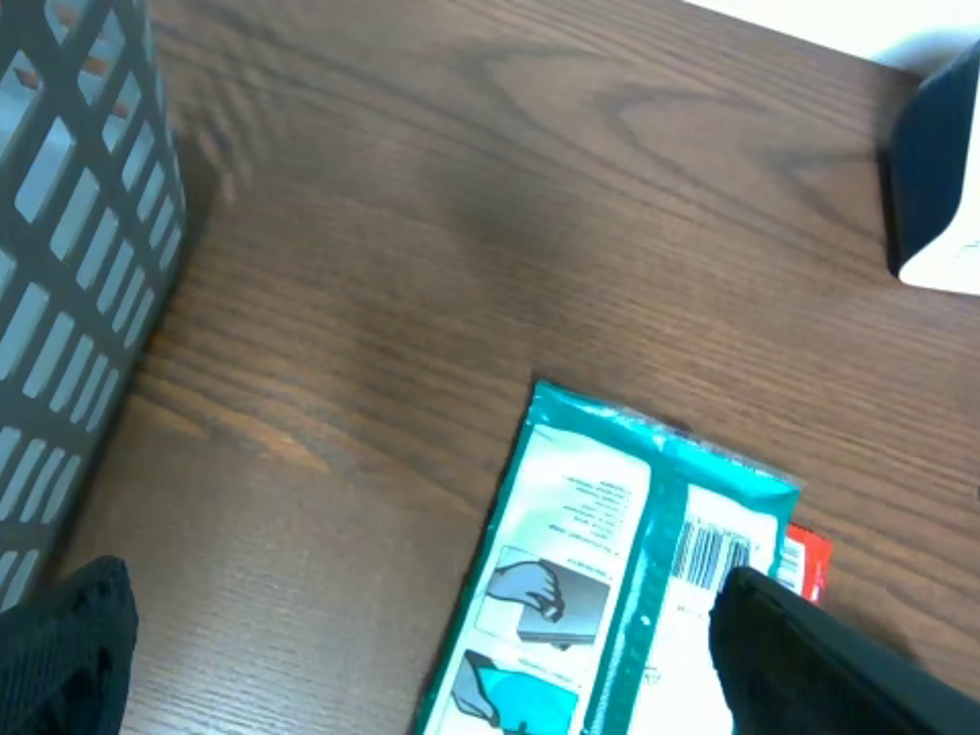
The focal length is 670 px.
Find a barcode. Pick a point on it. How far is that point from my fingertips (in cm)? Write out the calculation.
Where the fingertips would meet: at (426, 603), depth ~ 9.5 cm
Barcode: at (711, 548), depth ~ 30.7 cm
Forward = object depth - fingertip depth = 30.7 - 9.5 = 21.2 cm
Right of the fingertips ~ 13.0 cm
Down from the fingertips ~ 4.9 cm
Straight-line distance = sqrt(forward**2 + right**2 + down**2) = sqrt(21.2**2 + 13.0**2 + 4.9**2) = 25.3 cm
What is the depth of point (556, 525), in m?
0.302
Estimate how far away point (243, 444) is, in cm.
31.0
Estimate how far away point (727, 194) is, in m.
0.384
